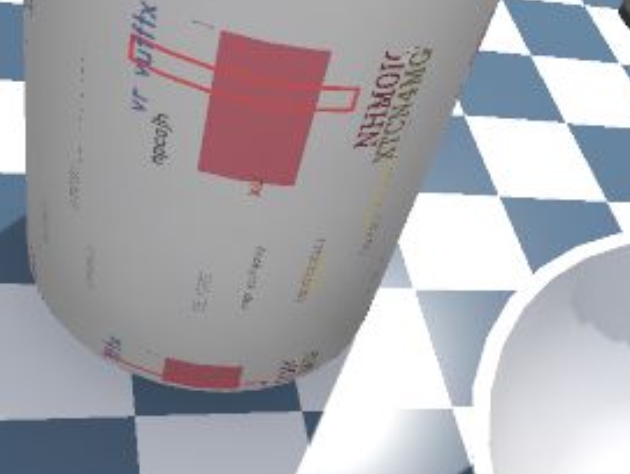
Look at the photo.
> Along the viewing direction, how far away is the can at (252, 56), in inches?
~4.8in
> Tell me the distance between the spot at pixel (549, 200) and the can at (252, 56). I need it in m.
~0.144m
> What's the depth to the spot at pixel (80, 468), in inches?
~6.3in
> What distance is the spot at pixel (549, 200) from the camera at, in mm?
~248mm
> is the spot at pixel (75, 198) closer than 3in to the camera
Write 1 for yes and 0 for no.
0
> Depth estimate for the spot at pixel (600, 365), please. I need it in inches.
~7.4in
